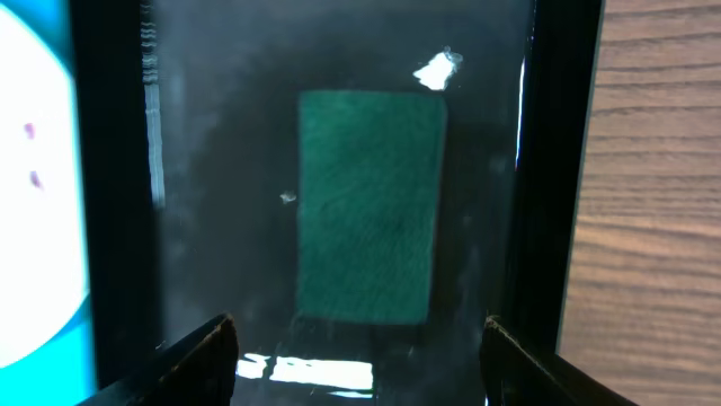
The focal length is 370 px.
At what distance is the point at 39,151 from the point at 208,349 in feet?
0.55

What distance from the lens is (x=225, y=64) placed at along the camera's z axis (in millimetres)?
168

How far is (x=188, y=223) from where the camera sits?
7.14 inches

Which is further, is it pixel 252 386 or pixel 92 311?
pixel 252 386

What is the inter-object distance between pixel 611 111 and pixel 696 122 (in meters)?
0.04

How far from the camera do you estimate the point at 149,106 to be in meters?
0.17

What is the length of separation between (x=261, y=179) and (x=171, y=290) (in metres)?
0.08

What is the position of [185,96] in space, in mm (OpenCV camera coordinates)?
(-81, -50, 172)

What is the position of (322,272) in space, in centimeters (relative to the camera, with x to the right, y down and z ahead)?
(-1.5, 3.0, 15.6)

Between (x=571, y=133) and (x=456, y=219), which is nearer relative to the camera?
(x=571, y=133)

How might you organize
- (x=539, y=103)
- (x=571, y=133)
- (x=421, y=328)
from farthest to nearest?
(x=421, y=328), (x=539, y=103), (x=571, y=133)

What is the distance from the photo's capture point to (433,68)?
0.16 m

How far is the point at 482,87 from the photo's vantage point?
0.16 m

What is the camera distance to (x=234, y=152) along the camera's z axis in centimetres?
17.4

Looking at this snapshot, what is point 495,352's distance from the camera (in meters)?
0.09

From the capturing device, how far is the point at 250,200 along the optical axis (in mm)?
177

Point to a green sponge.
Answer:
(370,203)

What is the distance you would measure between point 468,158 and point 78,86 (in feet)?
0.53
